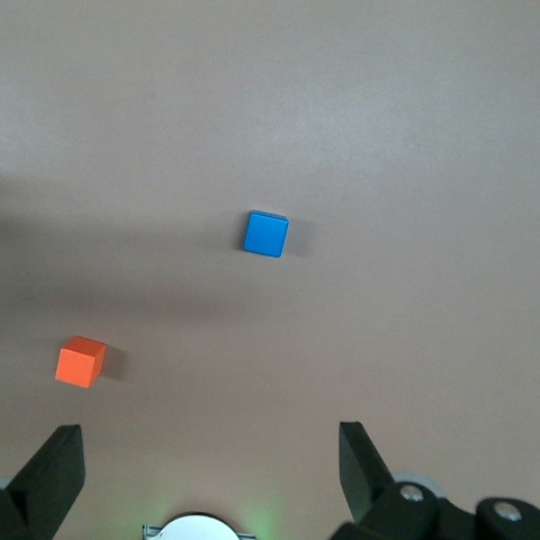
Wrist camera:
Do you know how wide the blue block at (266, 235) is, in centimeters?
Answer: The blue block at (266, 235) is approximately 5.0 centimeters in width.
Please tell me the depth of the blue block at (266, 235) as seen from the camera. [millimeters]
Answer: The z-distance from the camera to the blue block at (266, 235) is 554 millimeters.
